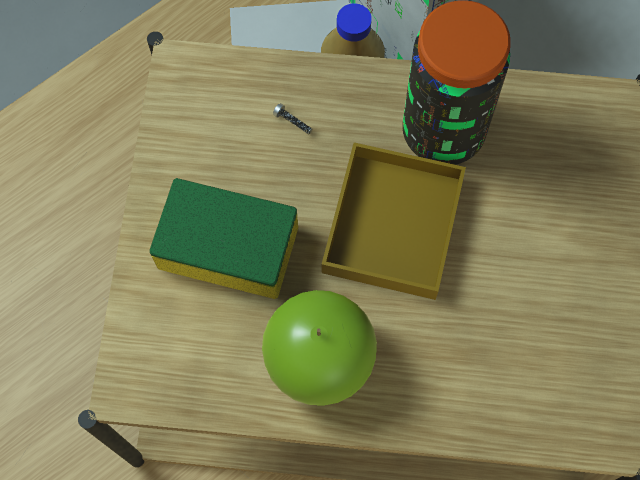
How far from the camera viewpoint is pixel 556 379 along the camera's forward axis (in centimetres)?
76.6

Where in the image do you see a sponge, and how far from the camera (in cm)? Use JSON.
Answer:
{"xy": [225, 238], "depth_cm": 76.4}

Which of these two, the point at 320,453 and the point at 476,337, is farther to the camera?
the point at 320,453

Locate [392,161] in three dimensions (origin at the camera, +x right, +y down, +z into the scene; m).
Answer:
(0.057, -0.061, 0.817)

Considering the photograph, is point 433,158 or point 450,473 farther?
point 450,473

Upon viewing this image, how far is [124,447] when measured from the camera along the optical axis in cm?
86.6

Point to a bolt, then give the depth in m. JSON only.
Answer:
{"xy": [290, 118], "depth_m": 0.831}

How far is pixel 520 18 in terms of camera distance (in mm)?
1109

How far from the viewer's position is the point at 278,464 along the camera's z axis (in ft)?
3.09

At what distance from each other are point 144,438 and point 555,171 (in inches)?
17.16

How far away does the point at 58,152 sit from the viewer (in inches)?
41.80

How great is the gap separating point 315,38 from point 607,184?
404mm

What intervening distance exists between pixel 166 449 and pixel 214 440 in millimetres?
44

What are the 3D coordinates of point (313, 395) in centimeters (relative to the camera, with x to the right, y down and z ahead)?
(-0.4, 10.6, 71.1)

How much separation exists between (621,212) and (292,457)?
0.36 meters

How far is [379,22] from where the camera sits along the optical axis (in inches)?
41.73

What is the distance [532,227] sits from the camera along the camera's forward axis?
80.6 centimetres

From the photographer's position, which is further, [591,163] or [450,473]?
[450,473]

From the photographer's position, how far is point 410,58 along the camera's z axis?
102.9 cm
